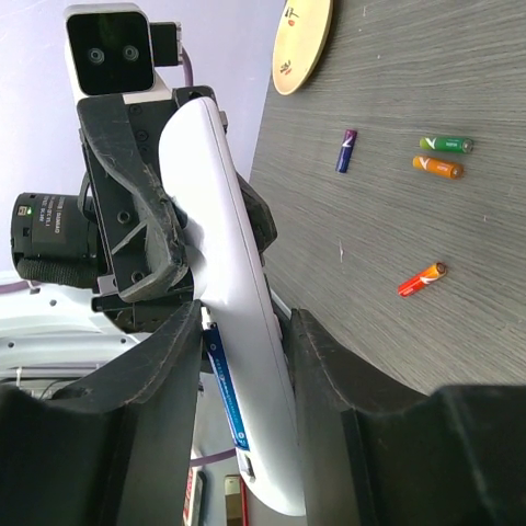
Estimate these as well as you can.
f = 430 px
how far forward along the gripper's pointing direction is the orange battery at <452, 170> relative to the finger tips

15.3cm

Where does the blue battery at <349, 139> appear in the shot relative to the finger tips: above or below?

above

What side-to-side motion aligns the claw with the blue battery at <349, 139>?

right: 9.3cm

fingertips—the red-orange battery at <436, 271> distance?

19.5cm

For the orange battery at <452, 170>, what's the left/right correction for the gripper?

right: 13.6cm

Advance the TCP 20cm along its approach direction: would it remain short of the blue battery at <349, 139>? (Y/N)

Y

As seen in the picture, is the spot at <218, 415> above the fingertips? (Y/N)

N

